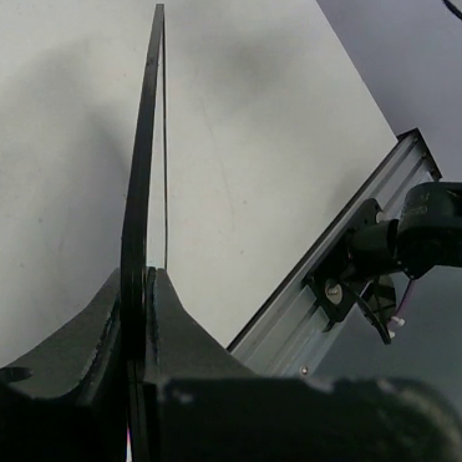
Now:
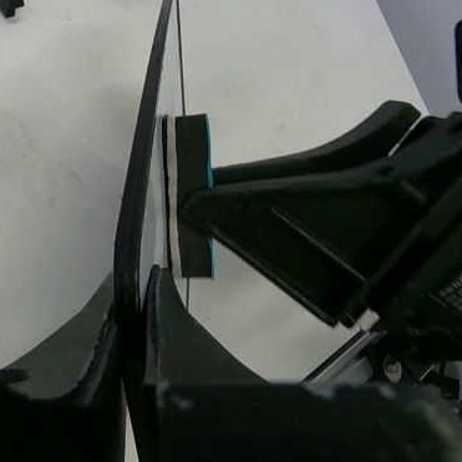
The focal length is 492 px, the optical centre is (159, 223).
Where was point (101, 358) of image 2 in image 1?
on the gripper
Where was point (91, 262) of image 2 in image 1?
[20, 241]
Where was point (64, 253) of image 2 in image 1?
out of view
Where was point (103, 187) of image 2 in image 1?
[19, 162]
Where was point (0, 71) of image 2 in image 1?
out of view
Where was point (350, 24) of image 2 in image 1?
out of view
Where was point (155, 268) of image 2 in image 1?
on the gripper
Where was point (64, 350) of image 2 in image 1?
on the gripper
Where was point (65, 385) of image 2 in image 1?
on the gripper
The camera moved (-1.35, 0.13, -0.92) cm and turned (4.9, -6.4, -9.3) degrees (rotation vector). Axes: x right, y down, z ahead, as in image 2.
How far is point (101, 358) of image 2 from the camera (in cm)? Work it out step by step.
In image 1: it moves with the camera, so can't triangulate
Depth by eye ≈ 8.4 cm
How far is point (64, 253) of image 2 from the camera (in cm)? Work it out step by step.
In image 1: out of view, so can't triangulate
Depth by eye ≈ 38.4 cm
